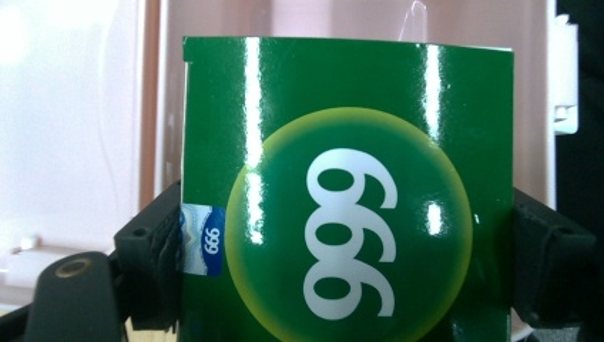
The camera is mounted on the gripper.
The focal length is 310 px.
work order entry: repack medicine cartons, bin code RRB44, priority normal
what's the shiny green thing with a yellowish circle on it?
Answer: a green box
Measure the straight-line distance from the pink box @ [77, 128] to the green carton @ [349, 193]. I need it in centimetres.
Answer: 27.8 centimeters
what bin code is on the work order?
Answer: the bin code is RRB44.
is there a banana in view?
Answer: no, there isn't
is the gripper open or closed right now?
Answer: it's partly open, with its fingers on either side of a box.
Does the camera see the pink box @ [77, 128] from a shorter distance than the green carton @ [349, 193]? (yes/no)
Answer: no
